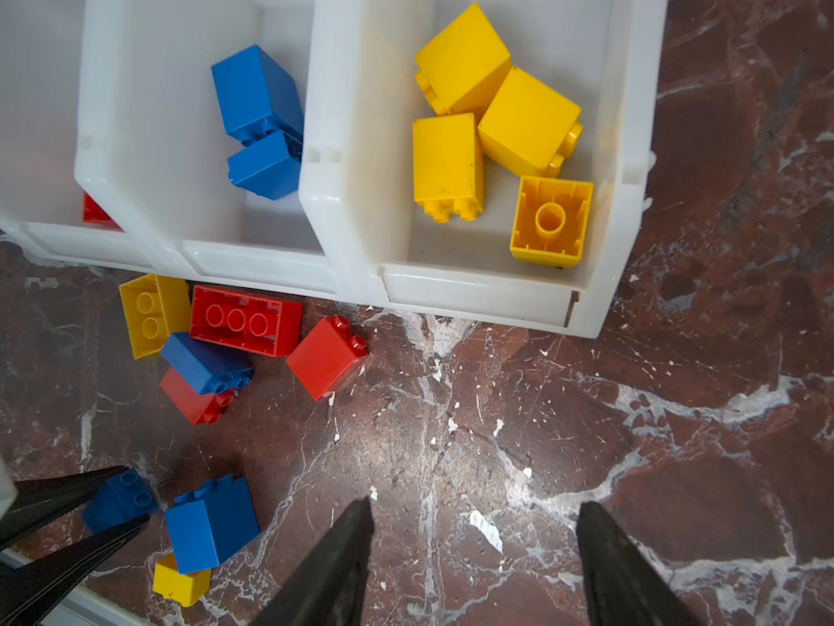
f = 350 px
<question>If this photo were flipped top to bottom, would the yellow brick at x=529, y=129 appear to the left or right of the blue lego at x=209, y=516?
(A) left
(B) right</question>
<answer>(B) right</answer>
<question>If I flick the blue lego at x=209, y=516 sideways toward whichever left-or-right border of the image is farthest, does it go left or right?
(A) right
(B) left</question>
<answer>(A) right</answer>
<question>Reading the picture like a line of English text, which of the yellow brick at x=529, y=129 or the red lego at x=248, y=322 would you reach first?
(A) the yellow brick
(B) the red lego</question>
<answer>(B) the red lego</answer>
<question>With y measured upward from the image's bottom edge, is the y of the yellow brick at x=529, y=129 greater than the y of the red lego at x=248, y=322?
(A) no
(B) yes</question>
<answer>(B) yes</answer>
